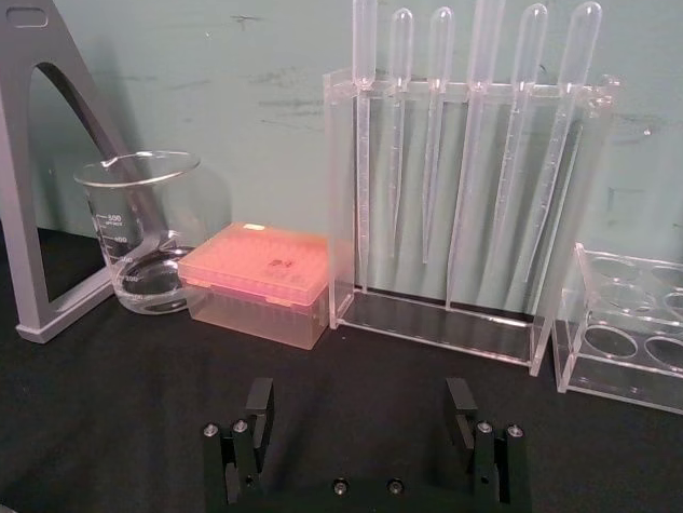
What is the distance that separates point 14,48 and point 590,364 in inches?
17.09

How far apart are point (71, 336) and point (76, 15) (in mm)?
275

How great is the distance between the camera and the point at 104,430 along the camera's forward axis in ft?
0.835

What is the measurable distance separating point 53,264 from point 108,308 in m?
0.127

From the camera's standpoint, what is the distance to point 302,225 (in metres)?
0.385

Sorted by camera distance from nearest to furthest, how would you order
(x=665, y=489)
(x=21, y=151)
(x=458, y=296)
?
(x=665, y=489)
(x=21, y=151)
(x=458, y=296)

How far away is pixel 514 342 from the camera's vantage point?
31.7cm

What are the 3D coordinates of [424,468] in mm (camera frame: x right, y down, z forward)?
(45, 116, 231)

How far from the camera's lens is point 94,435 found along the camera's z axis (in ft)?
0.823

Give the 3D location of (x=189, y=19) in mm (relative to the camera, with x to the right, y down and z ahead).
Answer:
(-120, -187, 332)

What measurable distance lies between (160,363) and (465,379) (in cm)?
21.6

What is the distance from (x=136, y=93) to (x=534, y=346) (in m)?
0.395

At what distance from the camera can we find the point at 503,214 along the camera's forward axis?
31.2 cm

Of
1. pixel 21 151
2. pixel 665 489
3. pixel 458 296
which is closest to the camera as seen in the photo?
pixel 665 489

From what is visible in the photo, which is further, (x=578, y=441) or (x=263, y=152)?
(x=263, y=152)

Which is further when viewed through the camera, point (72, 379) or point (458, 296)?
point (458, 296)

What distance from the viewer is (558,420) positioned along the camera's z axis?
10.10 inches

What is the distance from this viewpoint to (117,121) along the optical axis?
0.404m

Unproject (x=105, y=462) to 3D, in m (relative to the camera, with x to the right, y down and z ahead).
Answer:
(-0.133, 0.116, 0.236)

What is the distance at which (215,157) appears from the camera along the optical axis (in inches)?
15.14

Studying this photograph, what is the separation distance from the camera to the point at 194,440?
0.249 meters

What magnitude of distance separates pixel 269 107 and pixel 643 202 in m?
0.281
